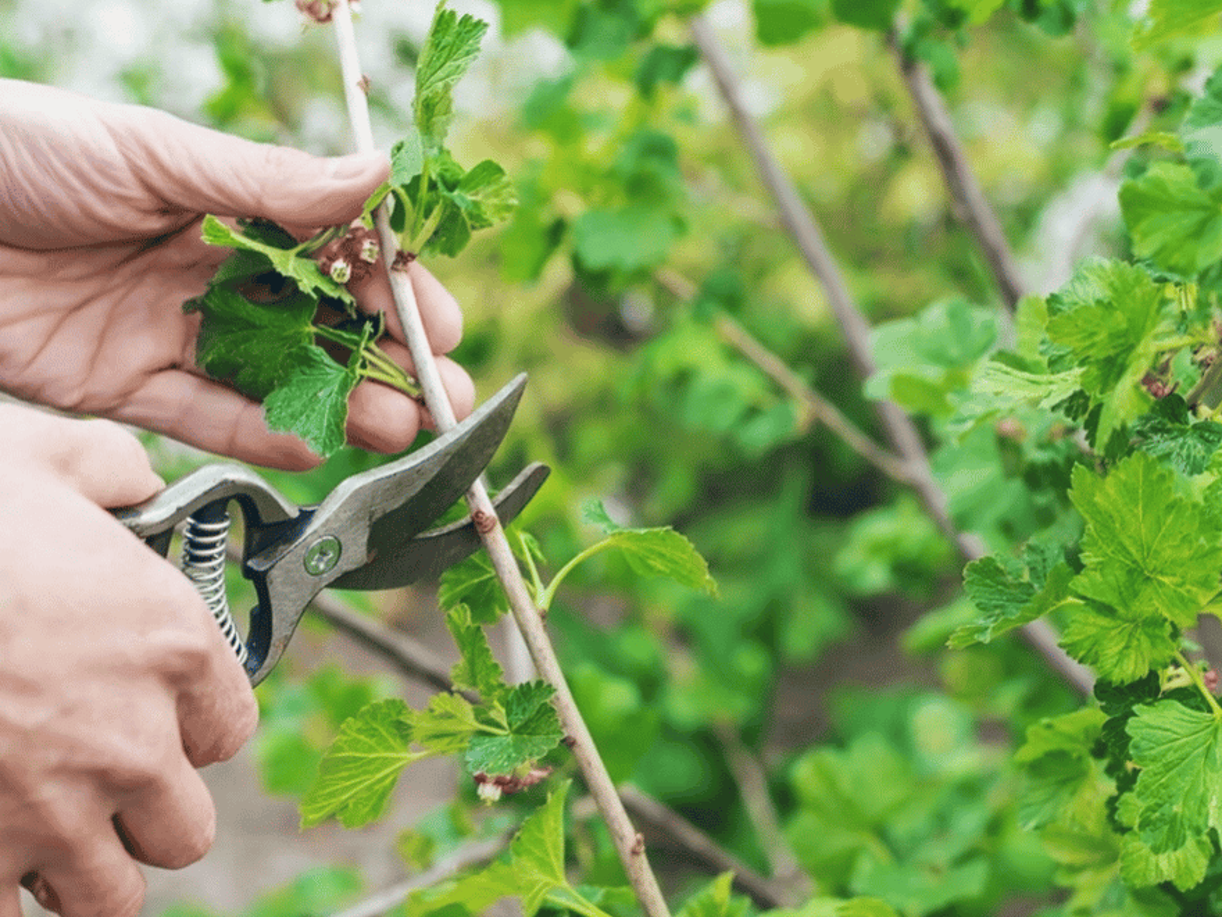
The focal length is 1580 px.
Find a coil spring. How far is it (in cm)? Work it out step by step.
Location: (213, 568)
Opposite edges: (200, 510), (235, 660)
Size in the image = sqrt((235 - 200)^2 + (660 - 510)^2) = 154 px
True size: about 3.7 cm
Depth = focal length * true size / size in the image = 1580 * 3.7 / 154 = 38.0 cm
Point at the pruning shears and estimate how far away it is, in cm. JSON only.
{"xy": [289, 563], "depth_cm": 38.1}
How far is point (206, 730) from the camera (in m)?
0.363
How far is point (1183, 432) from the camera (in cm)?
33.3
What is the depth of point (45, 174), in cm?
43.5
